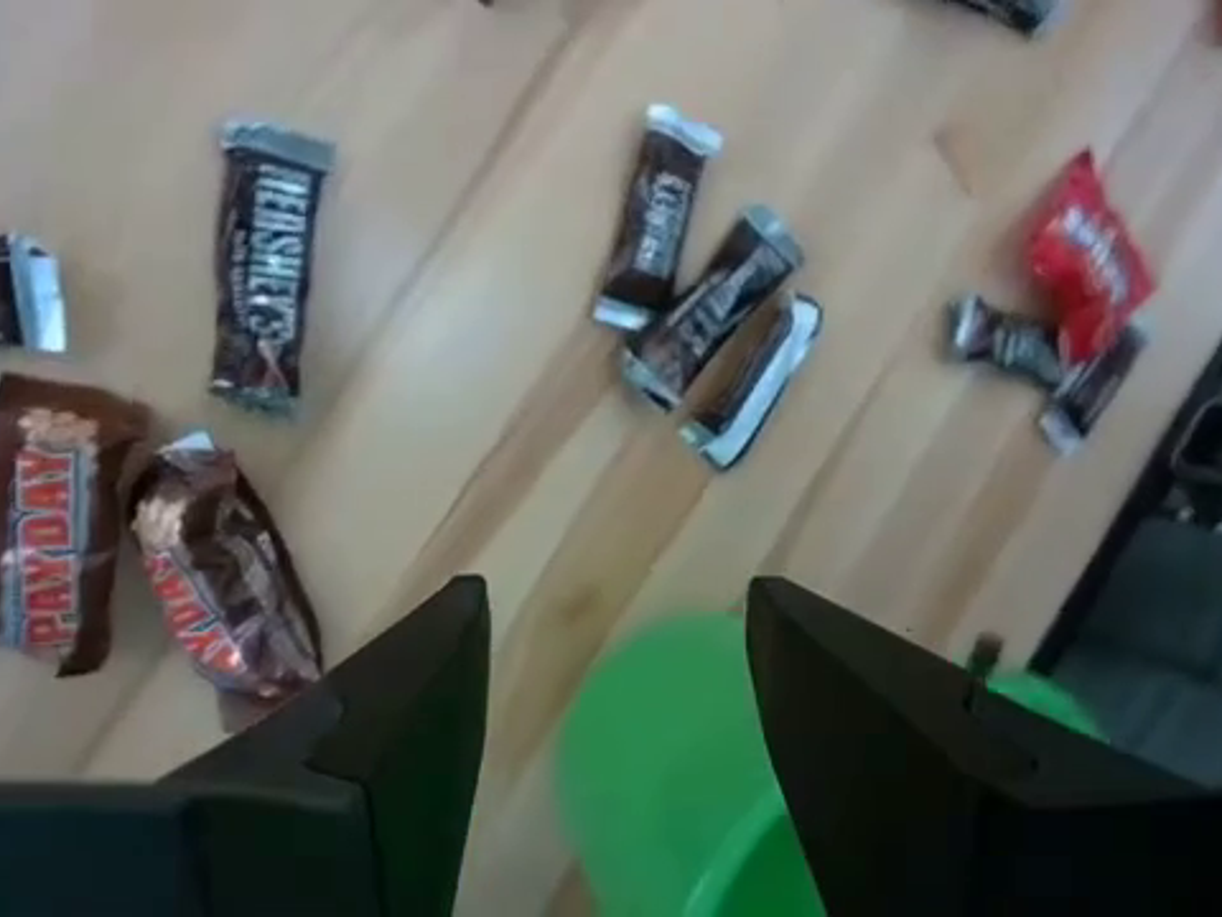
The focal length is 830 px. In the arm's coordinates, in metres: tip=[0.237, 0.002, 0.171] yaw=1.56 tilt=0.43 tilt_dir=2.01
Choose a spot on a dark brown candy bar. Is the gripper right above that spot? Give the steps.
Dark brown candy bar: pixel (62, 431)
Spot straight below the gripper: (373, 441)
Offset right in the image ≈ -0.088 m
Offset up in the image ≈ 0.010 m
Image right, in the arm's axes = (cos(yaw), sin(yaw)) = (cos(1.56), sin(1.56)) = (0.011, 1.000)
Image up, in the arm's axes = (-sin(yaw), cos(yaw)) = (-1.000, 0.011)
Move = offset right * image right + offset up * image up = -0.088 * (0.011, 1.000) + 0.010 * (-1.000, 0.011) = (-0.011, -0.088) m
Goal = tip + move = (0.237, 0.002) + (-0.011, -0.088) = (0.226, -0.086) m
Distance to move = sqrt((-0.011)^2 + (-0.088)^2) = 0.089 m
Lined up (within 0.02 m)? 0.089 >= 0.02, so no
